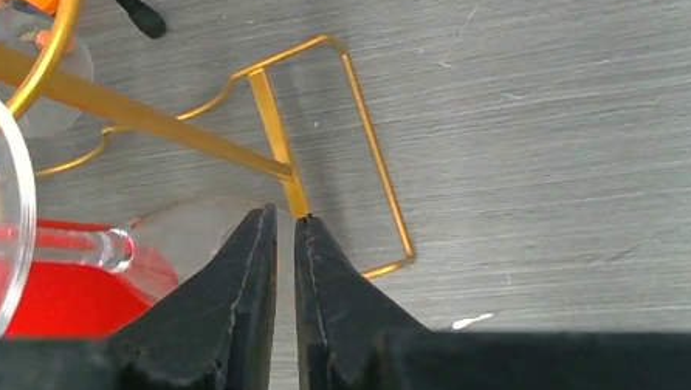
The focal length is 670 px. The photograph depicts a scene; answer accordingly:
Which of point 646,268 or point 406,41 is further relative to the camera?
point 406,41

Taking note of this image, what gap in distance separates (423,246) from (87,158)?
0.865 feet

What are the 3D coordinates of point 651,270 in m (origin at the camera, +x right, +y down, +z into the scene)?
(0.182, 0.044, 0.417)

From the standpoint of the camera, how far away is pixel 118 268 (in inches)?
8.47

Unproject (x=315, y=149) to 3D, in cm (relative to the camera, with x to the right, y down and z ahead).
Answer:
(-2.2, -3.2, 46.5)

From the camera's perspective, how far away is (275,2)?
1.560ft

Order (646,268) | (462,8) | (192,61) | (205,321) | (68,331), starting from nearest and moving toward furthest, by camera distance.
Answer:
1. (205,321)
2. (68,331)
3. (646,268)
4. (462,8)
5. (192,61)

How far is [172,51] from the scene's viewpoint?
0.492m

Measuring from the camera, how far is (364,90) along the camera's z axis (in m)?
0.460

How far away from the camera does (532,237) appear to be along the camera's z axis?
0.433 metres

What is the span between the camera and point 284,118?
47.1 cm

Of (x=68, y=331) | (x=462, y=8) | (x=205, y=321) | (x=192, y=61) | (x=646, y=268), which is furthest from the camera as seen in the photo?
(x=192, y=61)

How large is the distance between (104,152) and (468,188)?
273mm

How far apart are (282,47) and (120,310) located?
0.290 m

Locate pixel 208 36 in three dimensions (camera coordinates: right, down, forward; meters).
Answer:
(-0.103, -0.118, 0.486)

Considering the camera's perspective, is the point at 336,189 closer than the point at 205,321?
No

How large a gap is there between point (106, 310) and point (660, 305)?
1.085 ft

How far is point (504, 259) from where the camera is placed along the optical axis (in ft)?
1.431

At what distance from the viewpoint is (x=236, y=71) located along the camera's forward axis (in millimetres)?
481

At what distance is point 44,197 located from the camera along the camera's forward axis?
513mm

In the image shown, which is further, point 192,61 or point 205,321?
point 192,61

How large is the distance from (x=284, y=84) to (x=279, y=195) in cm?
7.9

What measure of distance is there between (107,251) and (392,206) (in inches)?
10.45
